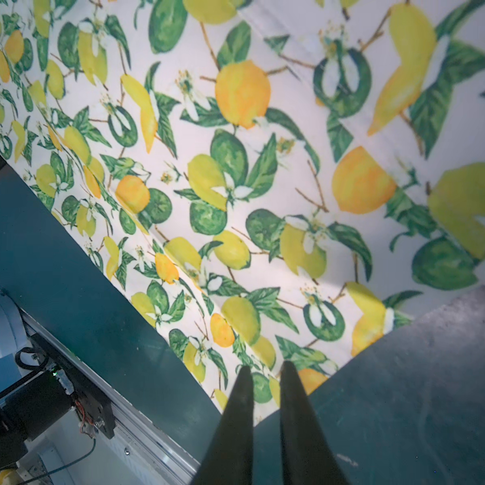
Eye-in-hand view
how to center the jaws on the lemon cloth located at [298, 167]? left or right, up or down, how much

Right: 1.0 centimeters, up: 6.2 centimeters.

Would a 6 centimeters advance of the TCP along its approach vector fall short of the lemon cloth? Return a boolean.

False

